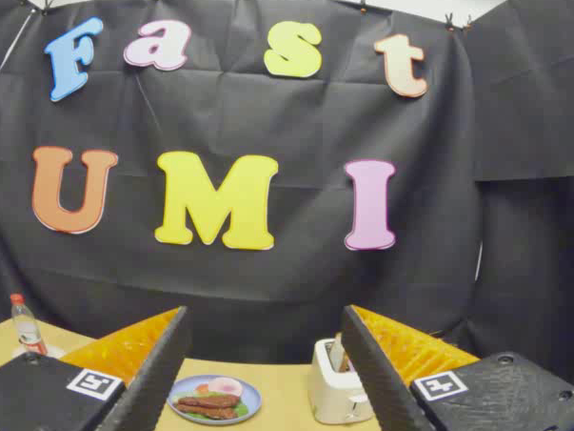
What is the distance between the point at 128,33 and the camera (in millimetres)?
811

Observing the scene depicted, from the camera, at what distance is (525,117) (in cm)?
65.7

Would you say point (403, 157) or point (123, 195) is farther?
point (403, 157)

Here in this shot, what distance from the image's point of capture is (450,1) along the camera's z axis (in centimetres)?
92.2

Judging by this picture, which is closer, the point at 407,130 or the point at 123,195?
the point at 123,195

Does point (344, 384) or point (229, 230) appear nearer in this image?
point (344, 384)

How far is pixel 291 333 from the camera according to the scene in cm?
86.2

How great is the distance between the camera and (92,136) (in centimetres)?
80.0

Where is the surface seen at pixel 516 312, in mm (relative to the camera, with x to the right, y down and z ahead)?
(684, 367, 678)

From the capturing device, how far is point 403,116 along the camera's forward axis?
2.999 feet

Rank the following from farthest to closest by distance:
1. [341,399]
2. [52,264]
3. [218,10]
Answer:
[218,10], [52,264], [341,399]

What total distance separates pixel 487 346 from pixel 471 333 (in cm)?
9.7

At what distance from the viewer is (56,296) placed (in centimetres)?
74.7

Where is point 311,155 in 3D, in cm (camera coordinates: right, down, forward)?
(7.4, -20.0, 89.1)

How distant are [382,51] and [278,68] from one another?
0.392 metres

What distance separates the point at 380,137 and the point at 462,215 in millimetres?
398

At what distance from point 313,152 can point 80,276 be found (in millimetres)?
847

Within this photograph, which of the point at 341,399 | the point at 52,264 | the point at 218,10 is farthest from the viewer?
the point at 218,10

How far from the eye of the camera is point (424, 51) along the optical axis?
0.904 meters

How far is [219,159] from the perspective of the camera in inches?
33.55

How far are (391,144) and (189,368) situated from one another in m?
0.949

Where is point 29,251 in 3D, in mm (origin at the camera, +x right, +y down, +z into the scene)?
(-839, 178, 732)

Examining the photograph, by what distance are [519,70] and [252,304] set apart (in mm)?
1160
